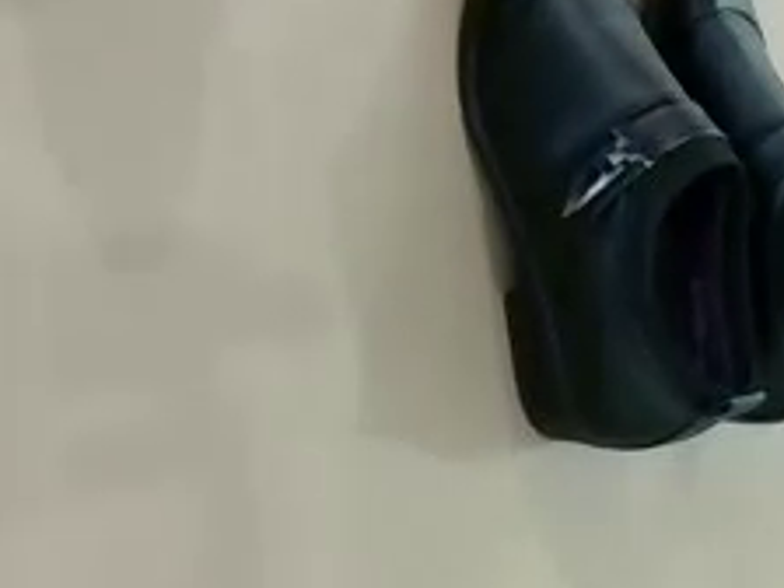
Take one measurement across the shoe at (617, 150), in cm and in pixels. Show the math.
Physical size ≈ 10.5 cm
Endpoints: (483, 178), (716, 131)
Apparent size = √((716 - 483)² + (178 - 131)²) = 238 px
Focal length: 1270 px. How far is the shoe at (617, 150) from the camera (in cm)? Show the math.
Distance from the camera = focal length × physical size / apparent size = 1270 × 10.5 / 238 = 56.0 cm
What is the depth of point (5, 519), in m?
0.413
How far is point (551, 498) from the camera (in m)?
0.590
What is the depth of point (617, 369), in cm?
52.8
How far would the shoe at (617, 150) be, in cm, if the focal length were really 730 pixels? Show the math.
Distance from the camera = focal length × physical size / apparent size = 730 × 10.5 / 238 = 32.2 cm
